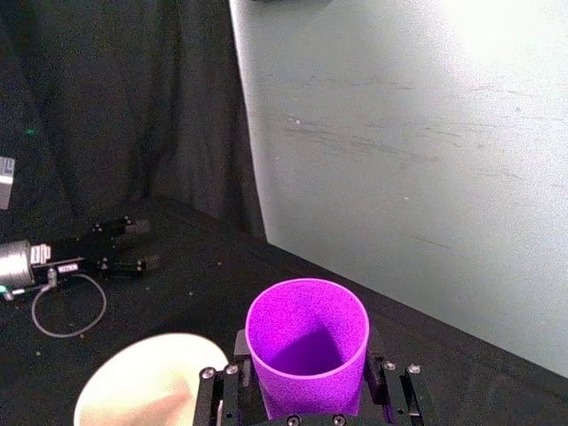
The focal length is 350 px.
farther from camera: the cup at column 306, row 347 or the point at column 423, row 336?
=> The more distant is the point at column 423, row 336.
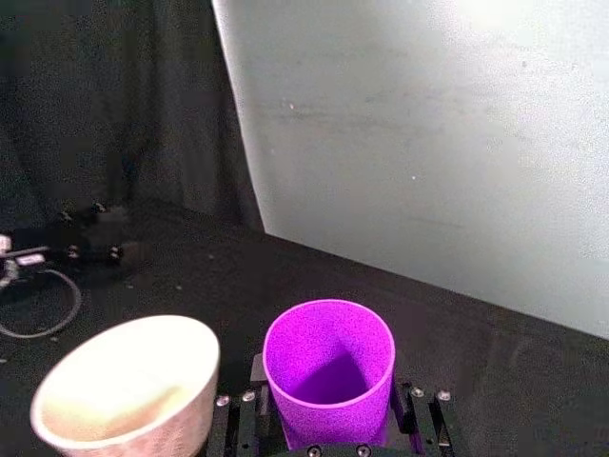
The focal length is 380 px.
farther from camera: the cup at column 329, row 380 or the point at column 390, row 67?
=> The more distant is the point at column 390, row 67.
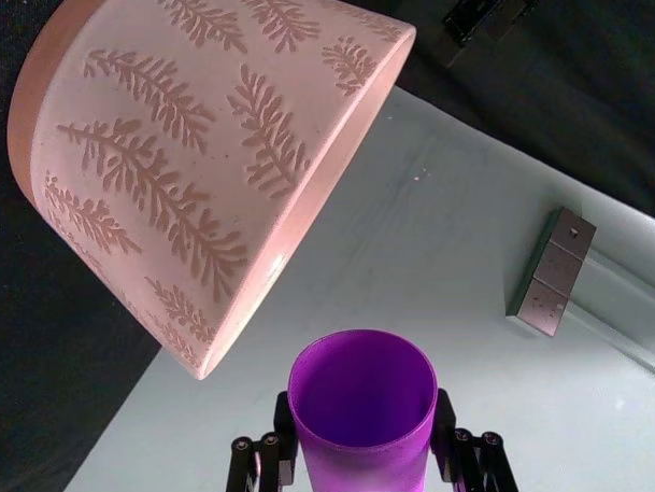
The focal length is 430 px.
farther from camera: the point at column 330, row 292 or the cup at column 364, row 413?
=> The more distant is the point at column 330, row 292.
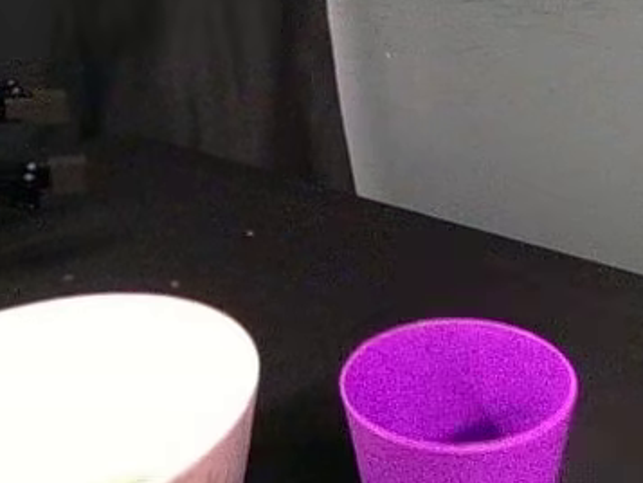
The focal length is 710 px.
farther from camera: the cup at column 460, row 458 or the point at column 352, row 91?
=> The more distant is the point at column 352, row 91.
